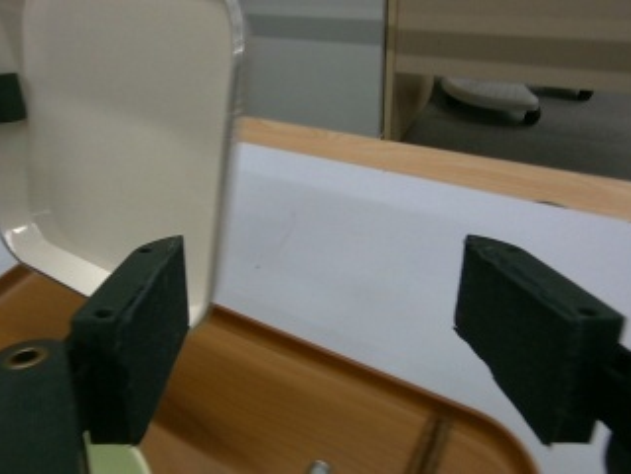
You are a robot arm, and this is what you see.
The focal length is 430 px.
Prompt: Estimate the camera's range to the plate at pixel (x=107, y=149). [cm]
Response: 20.4 cm

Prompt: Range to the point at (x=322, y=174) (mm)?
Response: 424 mm

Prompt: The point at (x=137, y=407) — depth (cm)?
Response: 7.0 cm

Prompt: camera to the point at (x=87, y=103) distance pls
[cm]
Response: 20.3 cm

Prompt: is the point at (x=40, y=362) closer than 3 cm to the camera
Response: No

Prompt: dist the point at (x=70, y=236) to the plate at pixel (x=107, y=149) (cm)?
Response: 6.2 cm

